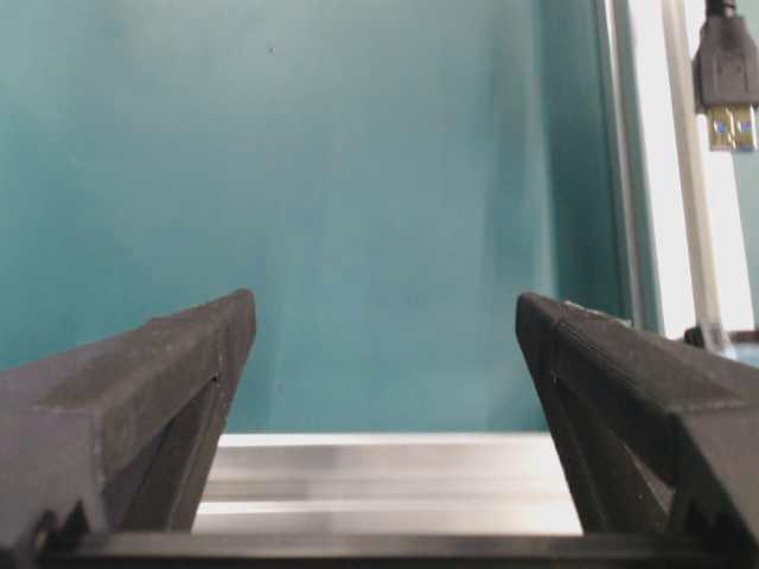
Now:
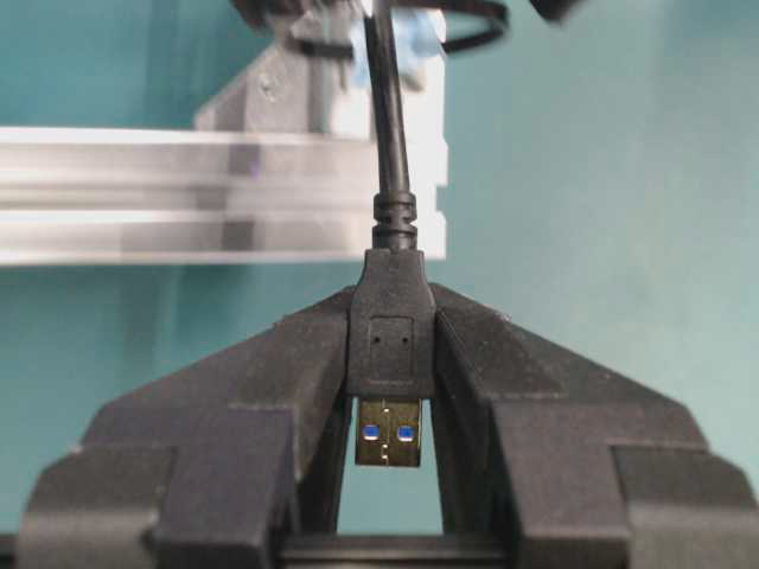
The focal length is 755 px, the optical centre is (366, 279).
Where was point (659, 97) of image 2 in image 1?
out of view
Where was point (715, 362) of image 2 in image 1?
out of view
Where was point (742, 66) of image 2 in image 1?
out of view
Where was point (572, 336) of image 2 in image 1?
out of view
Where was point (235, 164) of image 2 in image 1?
hidden
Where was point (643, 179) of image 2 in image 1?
out of view
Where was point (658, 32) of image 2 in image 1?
out of view
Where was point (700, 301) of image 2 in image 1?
out of view
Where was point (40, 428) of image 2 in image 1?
out of view
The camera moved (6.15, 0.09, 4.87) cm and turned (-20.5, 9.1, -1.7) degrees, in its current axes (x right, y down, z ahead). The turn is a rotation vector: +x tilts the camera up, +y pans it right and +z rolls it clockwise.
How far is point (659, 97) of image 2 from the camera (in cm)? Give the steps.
Same point in image 1: out of view, so can't triangulate
Depth by eye ≈ 22.9 cm
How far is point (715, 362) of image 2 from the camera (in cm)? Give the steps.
Same point in image 1: out of view, so can't triangulate
Depth by eye ≈ 24.4 cm
